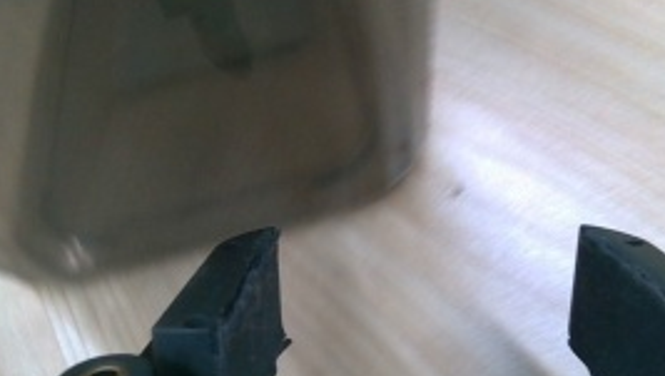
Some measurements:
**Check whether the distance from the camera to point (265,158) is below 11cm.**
no

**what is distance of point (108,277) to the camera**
15.2cm

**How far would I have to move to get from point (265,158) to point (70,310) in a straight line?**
6.7cm

